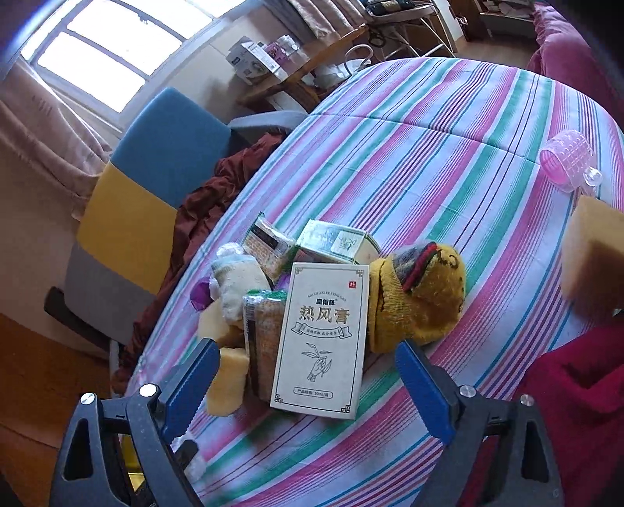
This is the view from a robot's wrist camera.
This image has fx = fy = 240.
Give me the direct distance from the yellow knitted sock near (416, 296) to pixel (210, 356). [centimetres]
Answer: 11.6cm
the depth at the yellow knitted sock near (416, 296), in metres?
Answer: 0.129m
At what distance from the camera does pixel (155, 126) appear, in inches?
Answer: 25.5in
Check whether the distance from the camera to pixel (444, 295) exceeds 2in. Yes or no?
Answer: yes
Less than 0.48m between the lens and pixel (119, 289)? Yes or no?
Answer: no
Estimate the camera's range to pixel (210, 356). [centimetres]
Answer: 10.3cm
